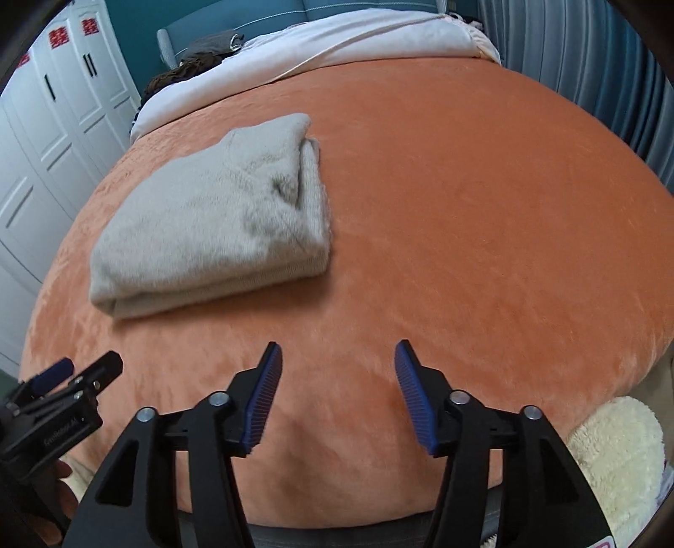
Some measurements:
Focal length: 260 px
In this photo, of the garment at x=210, y=227 and the surface at x=300, y=283, the one closer to the camera is the garment at x=210, y=227.
The surface at x=314, y=460 is at a depth of 12.9cm.
The surface at x=147, y=226 and the garment at x=210, y=227 sit about 7.6cm from each other.
Between the surface at x=147, y=226 and the surface at x=530, y=157, the object deeper in the scene is the surface at x=530, y=157.
Checking the surface at x=373, y=303 against the surface at x=405, y=489, the farther from the camera turns out to be the surface at x=373, y=303.
Measured in 3D, the distance from the surface at x=300, y=283 to the surface at x=405, y=489 is 16.1cm.
The distance from the camera to the surface at x=243, y=291 is 19.3cm.
